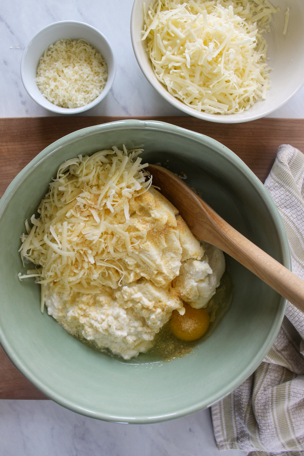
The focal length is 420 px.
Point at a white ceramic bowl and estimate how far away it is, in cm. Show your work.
Pixel: (53, 38)
Opposite edges: (22, 82), (105, 38)
Size in the image = sqrt((105 - 22)^2 + (82 - 38)^2) = 94 px
Real size: about 9.3 cm
Depth = focal length * real size / size in the image = 420 * 9.3 / 94 = 41.6 cm
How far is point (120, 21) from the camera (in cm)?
45.6
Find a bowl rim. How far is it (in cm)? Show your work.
Pixel: (54, 106)
Opposite edges: (29, 41), (104, 97)
Size in the image = sqrt((104 - 29)^2 + (97 - 41)^2) = 94 px
Real size: about 9.1 cm
Depth = focal length * real size / size in the image = 420 * 9.1 / 94 = 40.7 cm
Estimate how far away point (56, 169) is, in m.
0.384
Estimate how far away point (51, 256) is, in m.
0.387
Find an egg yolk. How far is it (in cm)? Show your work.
Pixel: (189, 323)
Opposite edges: (171, 328), (209, 318)
Size in the image = sqrt((209 - 171)^2 + (328 - 318)^2) = 39 px
Real size: about 4.0 cm
Depth = focal length * real size / size in the image = 420 * 4.0 / 39 = 43.1 cm
